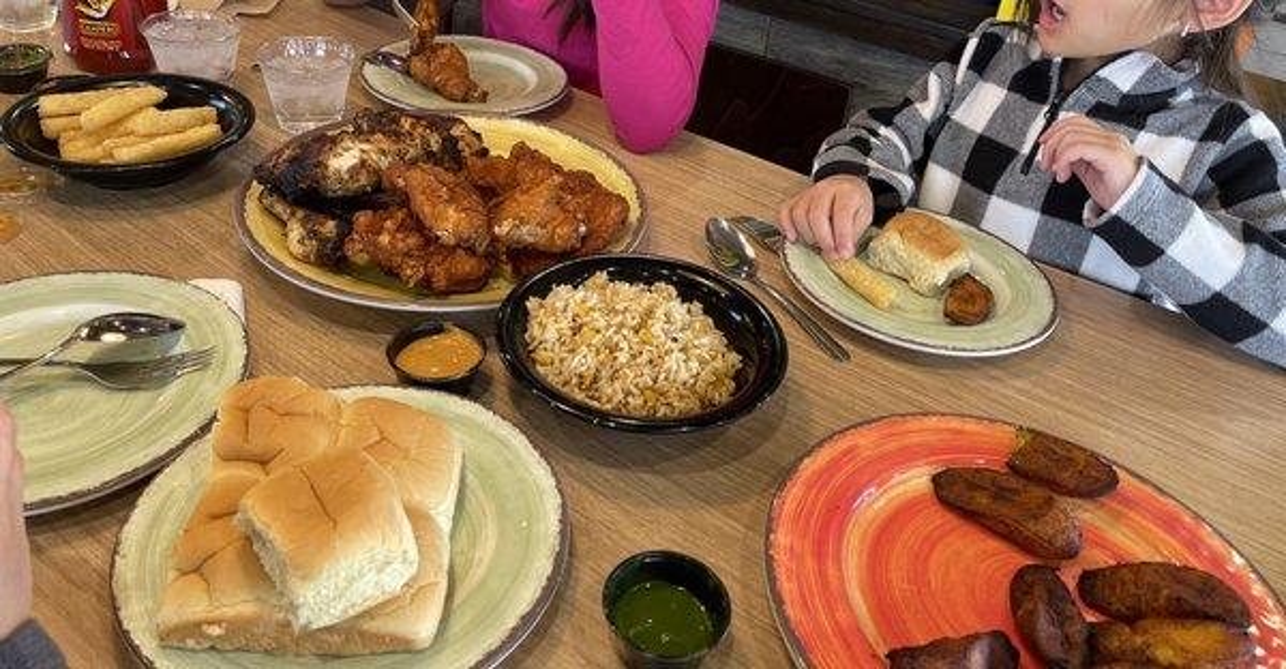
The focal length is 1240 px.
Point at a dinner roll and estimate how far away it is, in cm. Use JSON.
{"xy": [331, 537], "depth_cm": 63.1}
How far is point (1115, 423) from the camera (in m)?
0.88
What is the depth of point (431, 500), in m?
0.69
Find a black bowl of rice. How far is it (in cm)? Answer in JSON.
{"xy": [641, 344], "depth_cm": 83.7}
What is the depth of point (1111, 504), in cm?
77.6
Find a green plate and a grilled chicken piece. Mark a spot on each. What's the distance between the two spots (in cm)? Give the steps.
Green plate: at (926, 314), depth ≈ 95.9 cm
Grilled chicken piece: at (365, 157), depth ≈ 95.3 cm
Difference in the image plane ≈ 44.8 cm
Depth difference = 95.9 − 95.3 = 0.6 cm
Total distance = √(difference in the image plane² + depth difference²) = √(44.8² + 0.6²) = 44.8 cm
